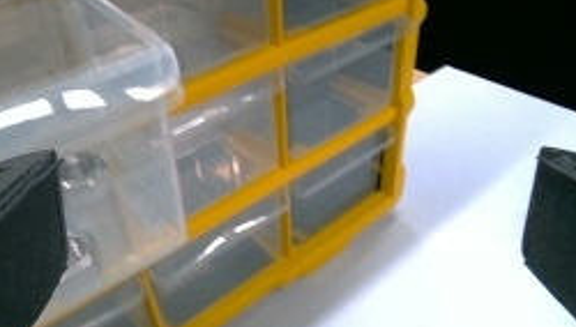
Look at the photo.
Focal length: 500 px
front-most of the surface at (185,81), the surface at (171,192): surface at (171,192)
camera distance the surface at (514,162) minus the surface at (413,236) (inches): 3.2
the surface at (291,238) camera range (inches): 16.4
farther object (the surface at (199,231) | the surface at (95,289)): surface at (199,231)
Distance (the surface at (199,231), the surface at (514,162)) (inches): 14.9
